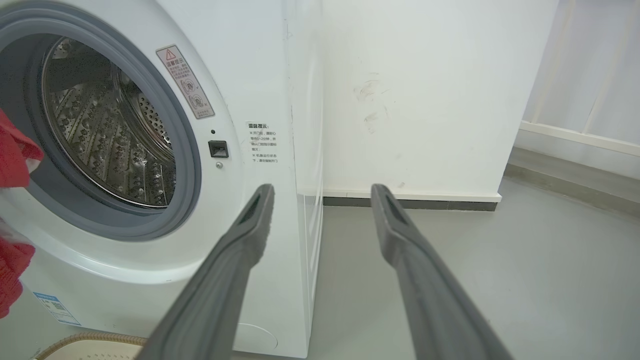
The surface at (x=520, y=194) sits 1.085 m from the camera.
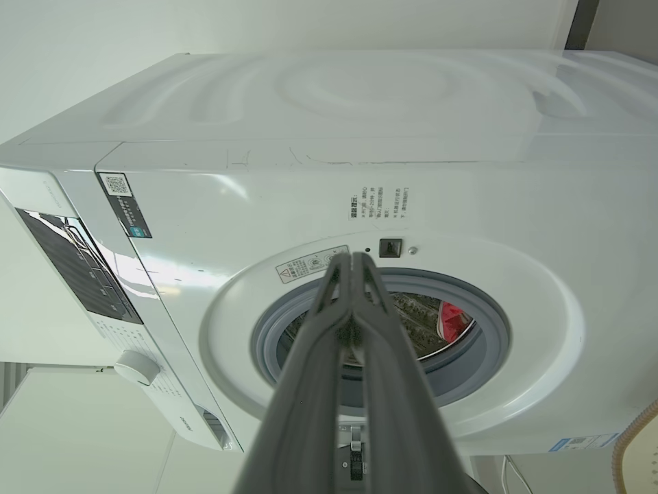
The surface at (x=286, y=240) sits 0.312 m from the camera.
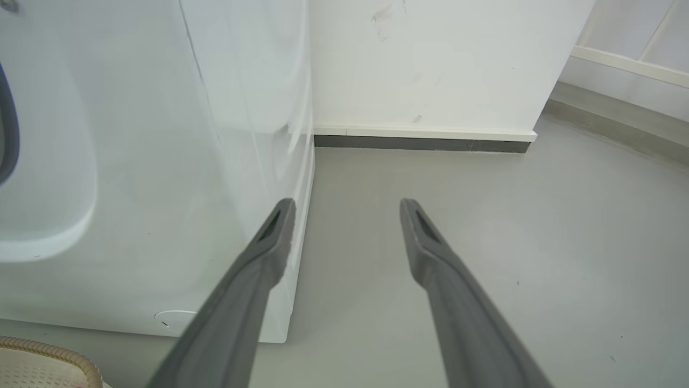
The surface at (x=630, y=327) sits 0.458 m from the camera.
